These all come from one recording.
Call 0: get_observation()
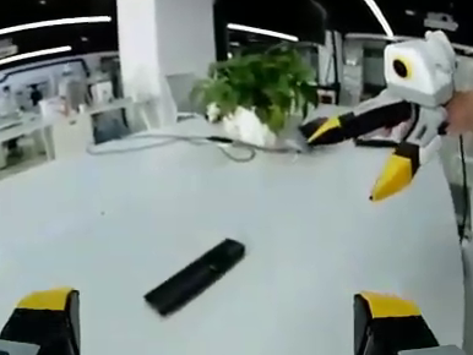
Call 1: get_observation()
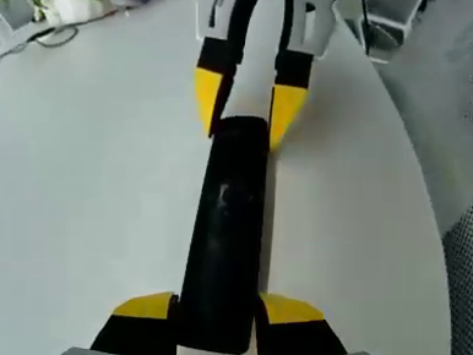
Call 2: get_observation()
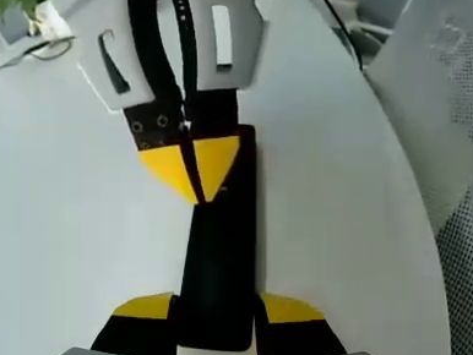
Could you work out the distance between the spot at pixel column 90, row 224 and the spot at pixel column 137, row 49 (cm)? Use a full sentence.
The spot at pixel column 137, row 49 lies at a distance from the spot at pixel column 90, row 224 of about 12.7 cm.
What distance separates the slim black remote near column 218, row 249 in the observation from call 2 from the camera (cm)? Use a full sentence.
The picture puts the slim black remote near column 218, row 249 in the observation from call 2 at a depth of 13.3 cm.
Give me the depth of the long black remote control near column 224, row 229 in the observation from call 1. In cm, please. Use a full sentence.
From the lens, the long black remote control near column 224, row 229 in the observation from call 1 is about 12.7 cm away.
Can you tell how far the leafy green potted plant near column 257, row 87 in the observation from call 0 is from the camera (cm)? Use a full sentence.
Relative to the camera, the leafy green potted plant near column 257, row 87 in the observation from call 0 sits at a depth of 67.6 cm.
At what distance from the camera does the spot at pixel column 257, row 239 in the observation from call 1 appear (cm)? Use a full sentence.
The distance between the lens and the spot at pixel column 257, row 239 in the observation from call 1 is 13.1 cm.
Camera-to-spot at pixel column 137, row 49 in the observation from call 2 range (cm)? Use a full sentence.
From the lens, the spot at pixel column 137, row 49 in the observation from call 2 is about 8.6 cm away.
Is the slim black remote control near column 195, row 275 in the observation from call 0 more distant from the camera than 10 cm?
yes
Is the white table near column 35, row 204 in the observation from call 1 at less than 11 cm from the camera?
no
